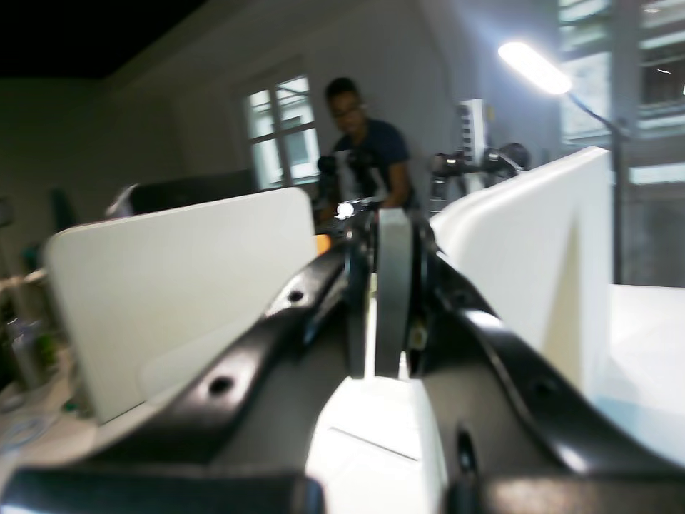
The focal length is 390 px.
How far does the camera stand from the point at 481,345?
0.07m

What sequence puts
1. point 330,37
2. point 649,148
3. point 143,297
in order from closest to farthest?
point 143,297 < point 649,148 < point 330,37

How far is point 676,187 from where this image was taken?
2221 millimetres

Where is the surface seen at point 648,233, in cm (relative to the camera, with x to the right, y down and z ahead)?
(204.9, -15.6, 234.9)

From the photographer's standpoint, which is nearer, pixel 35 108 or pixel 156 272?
pixel 156 272

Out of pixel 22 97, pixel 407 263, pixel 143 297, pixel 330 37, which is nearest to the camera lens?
pixel 407 263

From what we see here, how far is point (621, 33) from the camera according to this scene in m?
2.23

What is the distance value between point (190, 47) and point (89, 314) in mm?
4229

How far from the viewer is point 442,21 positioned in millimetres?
2796

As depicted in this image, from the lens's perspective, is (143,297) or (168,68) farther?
(168,68)

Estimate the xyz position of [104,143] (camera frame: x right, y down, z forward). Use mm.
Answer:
(-2838, -1371, 5069)

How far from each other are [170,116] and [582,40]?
13.652 ft

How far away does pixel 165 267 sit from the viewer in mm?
917

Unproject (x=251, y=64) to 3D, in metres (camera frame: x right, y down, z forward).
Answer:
(-0.862, -1.864, 3.912)

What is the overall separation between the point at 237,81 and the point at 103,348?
3.78 m

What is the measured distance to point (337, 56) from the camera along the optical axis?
10.987 ft

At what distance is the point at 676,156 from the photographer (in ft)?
7.18

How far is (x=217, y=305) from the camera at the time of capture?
100.3 cm

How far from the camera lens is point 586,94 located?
7.904 ft

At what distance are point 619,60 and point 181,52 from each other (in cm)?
410.4

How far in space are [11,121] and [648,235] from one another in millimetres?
6244

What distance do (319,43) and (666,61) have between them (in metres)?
2.60
